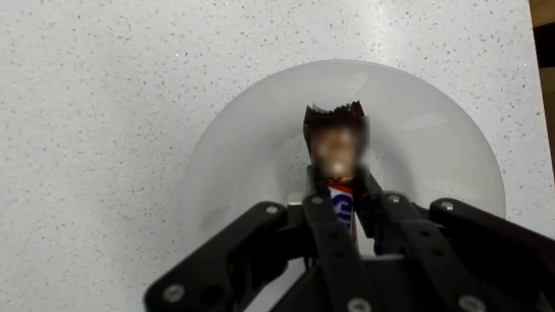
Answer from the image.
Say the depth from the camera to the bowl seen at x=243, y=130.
The bowl seen at x=243, y=130 sits about 24.0 cm away.
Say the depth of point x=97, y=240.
Point x=97, y=240 sits about 30.0 cm away.
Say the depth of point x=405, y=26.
Point x=405, y=26 sits about 25.6 cm away.
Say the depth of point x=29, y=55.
Point x=29, y=55 sits about 27.4 cm away.
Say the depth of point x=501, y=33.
Point x=501, y=33 sits about 25.3 cm away.
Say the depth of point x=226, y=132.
Point x=226, y=132 sits about 23.8 cm away.
